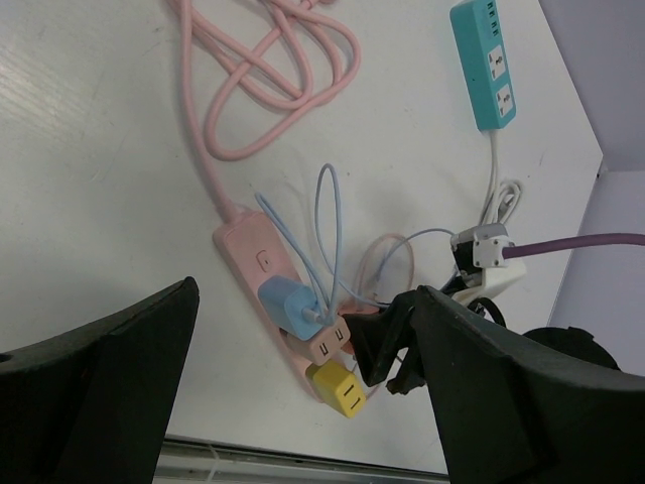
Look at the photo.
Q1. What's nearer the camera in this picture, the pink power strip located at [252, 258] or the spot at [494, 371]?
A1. The spot at [494, 371].

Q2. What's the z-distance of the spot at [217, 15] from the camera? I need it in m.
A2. 0.30 meters.

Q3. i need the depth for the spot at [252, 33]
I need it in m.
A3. 0.32 meters.

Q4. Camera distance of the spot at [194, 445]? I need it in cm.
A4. 34 centimeters.

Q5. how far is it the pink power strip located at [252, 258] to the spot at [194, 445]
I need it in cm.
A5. 17 centimeters.

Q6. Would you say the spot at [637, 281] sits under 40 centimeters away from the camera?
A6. No.

